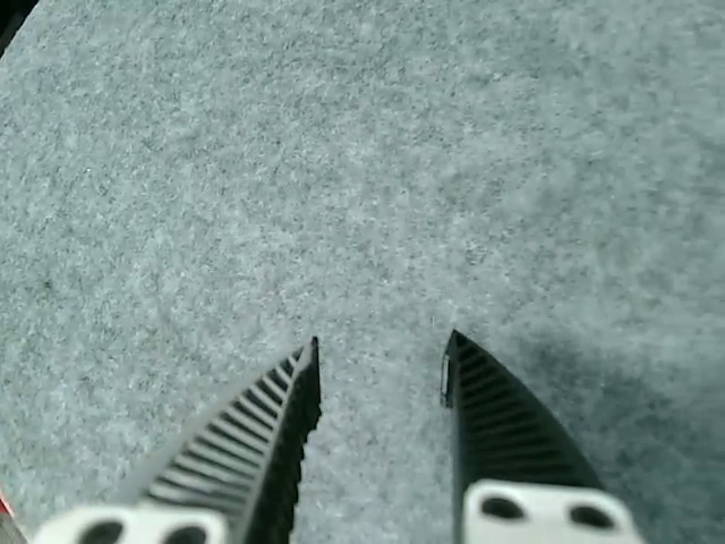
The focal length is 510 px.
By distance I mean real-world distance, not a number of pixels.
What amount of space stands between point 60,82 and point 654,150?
0.30 m

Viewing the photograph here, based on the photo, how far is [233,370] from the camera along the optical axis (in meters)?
0.19

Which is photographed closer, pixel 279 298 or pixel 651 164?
pixel 651 164

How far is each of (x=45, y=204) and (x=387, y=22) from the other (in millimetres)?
191

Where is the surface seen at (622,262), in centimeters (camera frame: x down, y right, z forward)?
(-0.3, 7.6, 15.0)

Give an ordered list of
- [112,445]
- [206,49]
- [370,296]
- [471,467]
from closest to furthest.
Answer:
[471,467] < [370,296] < [112,445] < [206,49]

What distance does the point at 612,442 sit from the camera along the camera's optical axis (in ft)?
0.45

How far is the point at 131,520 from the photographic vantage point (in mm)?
73

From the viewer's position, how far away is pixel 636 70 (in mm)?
164

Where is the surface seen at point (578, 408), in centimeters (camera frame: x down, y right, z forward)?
(3.8, 6.0, 14.3)

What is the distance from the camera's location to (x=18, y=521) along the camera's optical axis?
0.21 metres

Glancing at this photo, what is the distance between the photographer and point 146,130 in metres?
0.25

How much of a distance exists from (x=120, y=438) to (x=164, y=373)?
3.0cm

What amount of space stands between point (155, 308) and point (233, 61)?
0.12 m

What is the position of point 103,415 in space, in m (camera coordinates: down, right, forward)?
(0.057, -0.103, 0.206)

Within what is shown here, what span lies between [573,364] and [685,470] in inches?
1.43

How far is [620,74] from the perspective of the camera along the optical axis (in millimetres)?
166

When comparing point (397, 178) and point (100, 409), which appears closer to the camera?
point (397, 178)

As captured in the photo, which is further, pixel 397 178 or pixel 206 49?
pixel 206 49

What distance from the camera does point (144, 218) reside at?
23.1cm

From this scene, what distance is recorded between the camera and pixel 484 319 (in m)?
0.16

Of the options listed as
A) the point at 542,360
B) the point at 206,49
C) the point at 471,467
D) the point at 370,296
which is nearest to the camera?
the point at 471,467

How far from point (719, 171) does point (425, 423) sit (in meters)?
0.11
